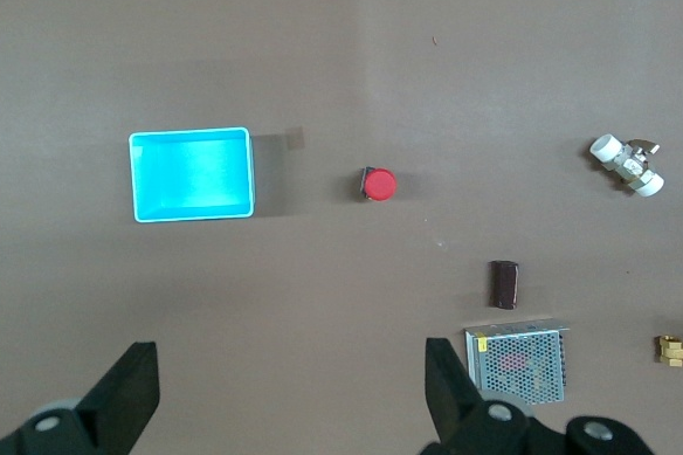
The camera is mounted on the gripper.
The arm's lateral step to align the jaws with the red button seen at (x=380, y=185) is 8 cm right.
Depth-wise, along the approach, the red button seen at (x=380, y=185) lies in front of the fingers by 38 cm.
